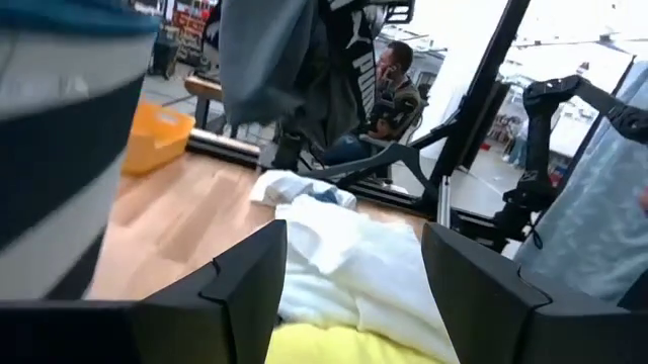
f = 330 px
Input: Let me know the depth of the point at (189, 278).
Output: It's 6.6 centimetres away.
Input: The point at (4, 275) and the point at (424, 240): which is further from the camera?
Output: The point at (4, 275) is more distant.
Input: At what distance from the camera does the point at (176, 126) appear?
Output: That's 75.7 centimetres.
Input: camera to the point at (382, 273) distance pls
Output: That's 32.2 centimetres.
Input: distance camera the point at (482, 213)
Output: Close to 96.8 centimetres.
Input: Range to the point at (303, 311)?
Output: 31.3 centimetres.
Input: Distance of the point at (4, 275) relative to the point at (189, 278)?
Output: Close to 14.3 centimetres.
